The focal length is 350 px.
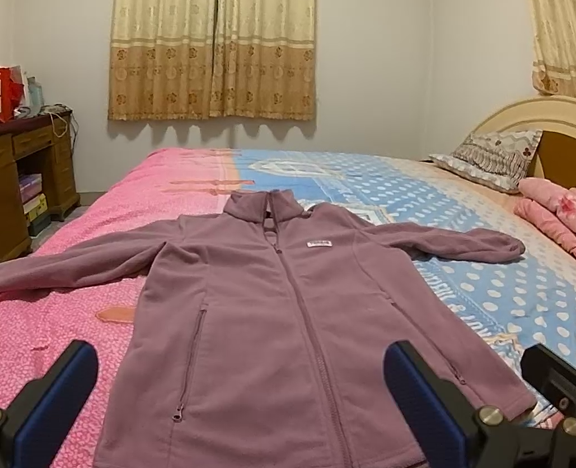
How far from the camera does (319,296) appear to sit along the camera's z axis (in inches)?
19.20

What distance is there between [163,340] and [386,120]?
2.424m

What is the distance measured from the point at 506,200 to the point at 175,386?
1422 millimetres

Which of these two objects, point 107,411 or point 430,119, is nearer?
point 107,411

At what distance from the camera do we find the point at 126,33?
1.808 metres

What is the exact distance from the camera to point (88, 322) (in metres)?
0.370

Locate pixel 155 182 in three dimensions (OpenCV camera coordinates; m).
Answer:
(-0.396, -0.161, 0.970)

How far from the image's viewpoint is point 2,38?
145.4cm

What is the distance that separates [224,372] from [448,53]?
2579mm

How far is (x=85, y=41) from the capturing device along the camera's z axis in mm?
1786

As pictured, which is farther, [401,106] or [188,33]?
[401,106]

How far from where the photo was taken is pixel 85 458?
20.9 cm

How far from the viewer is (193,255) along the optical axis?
1.714ft

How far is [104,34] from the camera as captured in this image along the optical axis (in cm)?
180.4

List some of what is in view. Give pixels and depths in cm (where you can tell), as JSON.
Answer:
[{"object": "mauve fleece jacket", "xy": [265, 340], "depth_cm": 38.9}, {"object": "curtained window", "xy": [215, 10]}, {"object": "patterned pillow", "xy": [489, 155], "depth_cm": 154.4}, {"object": "bed", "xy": [528, 295], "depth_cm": 55.3}]

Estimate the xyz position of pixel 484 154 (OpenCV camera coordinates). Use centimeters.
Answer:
(106.0, -42.1, 157.0)

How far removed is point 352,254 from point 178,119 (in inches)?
77.22

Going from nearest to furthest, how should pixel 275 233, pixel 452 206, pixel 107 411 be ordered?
pixel 107 411 → pixel 275 233 → pixel 452 206
